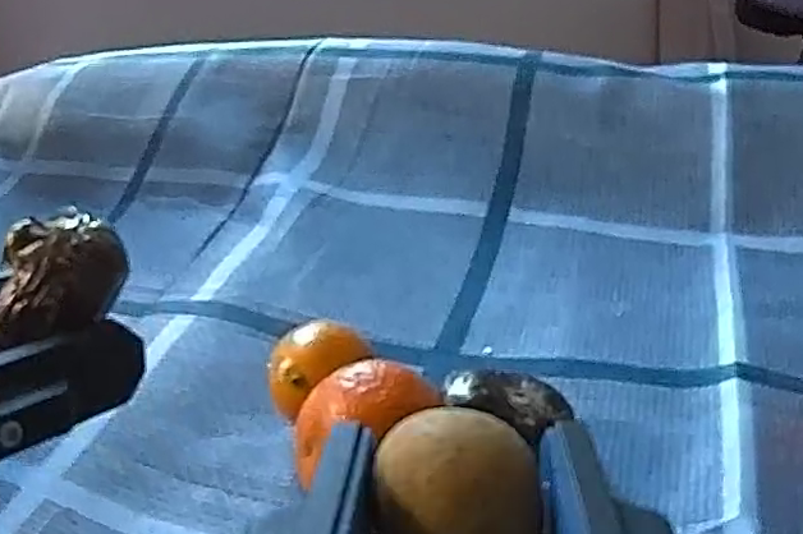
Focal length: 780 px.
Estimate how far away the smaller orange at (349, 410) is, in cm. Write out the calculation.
Real size ≈ 3.8 cm
Endpoints: (296, 444), (414, 370)
Size in the image = √((414 − 296)² + (444 − 370)²) = 139 px
Distance = focal length × real size ÷ size in the image = 780 × 3.8 ÷ 139 = 21.3 cm
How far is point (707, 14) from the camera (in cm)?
230.9
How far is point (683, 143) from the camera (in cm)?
37.3
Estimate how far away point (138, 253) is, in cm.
36.6
